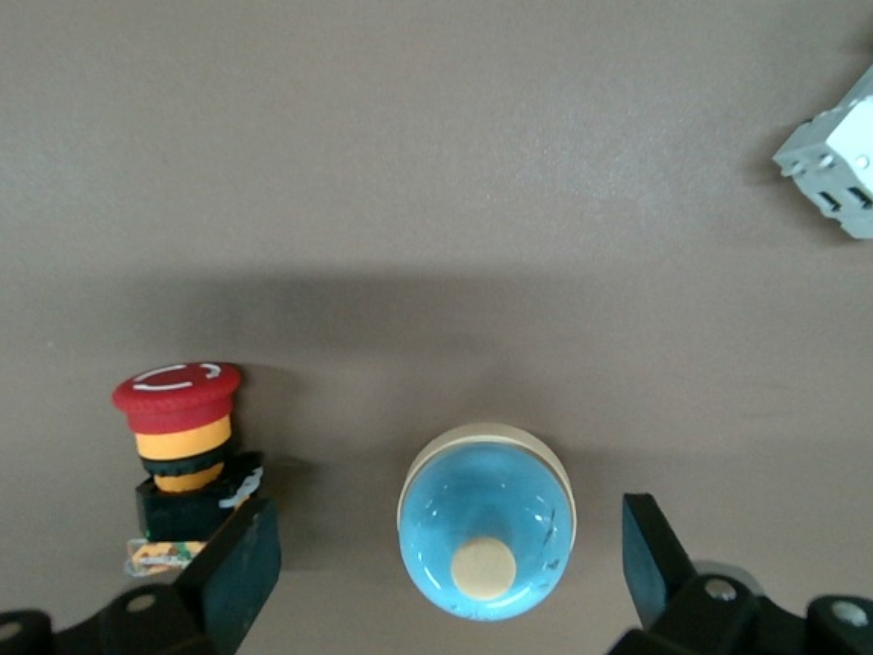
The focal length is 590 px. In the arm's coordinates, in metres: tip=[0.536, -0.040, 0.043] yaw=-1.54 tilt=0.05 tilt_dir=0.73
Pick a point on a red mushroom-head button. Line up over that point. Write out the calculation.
Red mushroom-head button: pixel (179, 435)
Going straight down, the gripper lands at: (456, 473)
Gap right in the picture ≈ -0.088 m
Gap up in the picture ≈ 0.014 m
Picture right, in the arm's axes = (cos(yaw), sin(yaw)) = (cos(-1.54), sin(-1.54)) = (0.031, -1.000)
Picture up, in the arm's axes = (-sin(yaw), cos(yaw)) = (1.000, 0.031)
Move = gap right × picture right + gap up × picture up = -0.088 × (0.031, -1.000) + 0.014 × (1.000, 0.031) = (0.011, 0.088) m
Goal = tip + move = (0.536, -0.040) + (0.011, 0.088) = (0.547, 0.048) m
Distance to move = √(0.011² + 0.088²) = 0.089 m
Lined up to begin with (within 0.02 m)? 0.089 ≥ 0.02, so no
